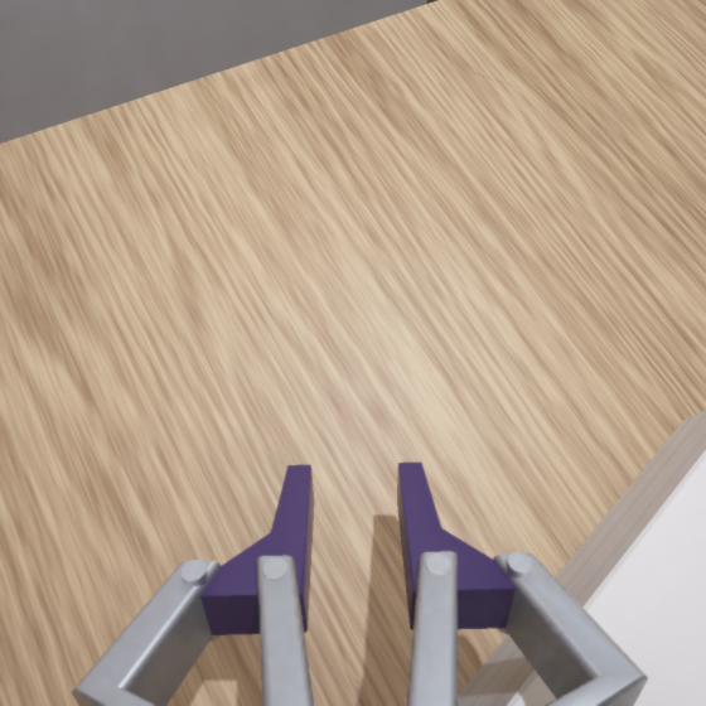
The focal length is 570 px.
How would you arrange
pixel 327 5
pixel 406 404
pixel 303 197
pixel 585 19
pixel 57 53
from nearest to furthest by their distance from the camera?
pixel 406 404
pixel 303 197
pixel 585 19
pixel 57 53
pixel 327 5

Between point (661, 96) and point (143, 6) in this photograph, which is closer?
point (661, 96)

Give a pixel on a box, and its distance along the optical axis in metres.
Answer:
(634, 585), 0.119 metres

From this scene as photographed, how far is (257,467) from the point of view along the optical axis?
0.15 metres

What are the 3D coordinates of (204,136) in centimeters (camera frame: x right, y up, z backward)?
(-5.1, 7.4, -19.5)

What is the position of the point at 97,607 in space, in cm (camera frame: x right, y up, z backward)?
(-6.1, -6.1, -13.6)

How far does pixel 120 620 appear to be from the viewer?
5.32 inches

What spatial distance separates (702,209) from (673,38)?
3.45 inches

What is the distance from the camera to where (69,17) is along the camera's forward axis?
1.447ft

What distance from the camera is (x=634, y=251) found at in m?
0.19

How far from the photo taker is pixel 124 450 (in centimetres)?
15.1

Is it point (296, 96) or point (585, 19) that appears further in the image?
point (585, 19)

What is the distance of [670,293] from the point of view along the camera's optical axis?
0.18 meters

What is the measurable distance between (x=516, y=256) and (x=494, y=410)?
0.05 metres

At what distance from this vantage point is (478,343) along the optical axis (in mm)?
172

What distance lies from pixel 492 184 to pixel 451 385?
0.252 ft

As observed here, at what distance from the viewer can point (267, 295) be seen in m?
0.17

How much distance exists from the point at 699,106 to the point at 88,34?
0.45 m
